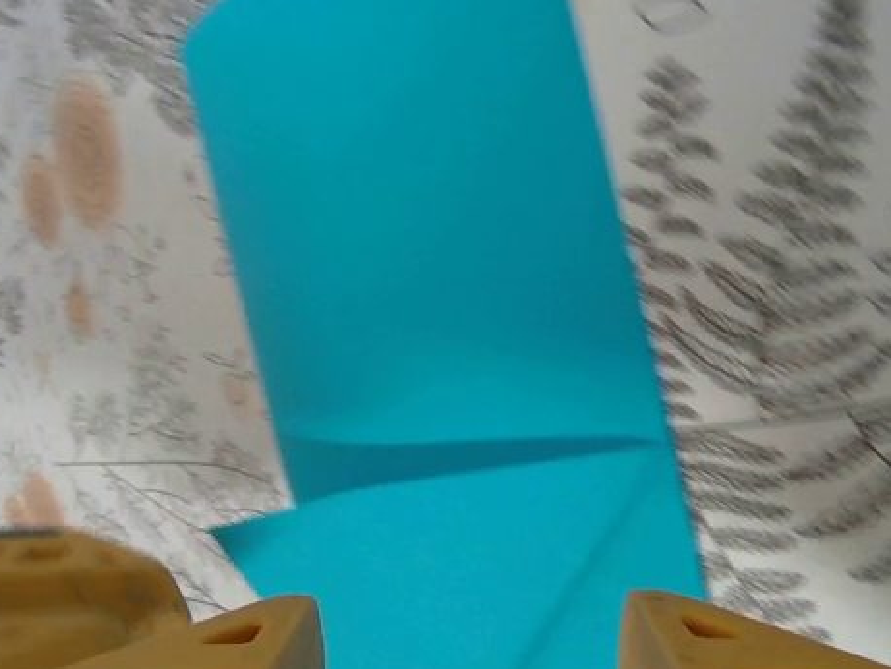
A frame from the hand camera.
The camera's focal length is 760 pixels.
From the camera, how far is the blue paper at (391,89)? Use a full sentence.
=> The z-distance from the camera to the blue paper is 13.3 cm.
Compute the lateral displacement of the blue paper from the center of the fingertips. Use a full sentence.
=> Centering the tool tip on the blue paper calls for a sideways translation of 1.4 cm to the left.
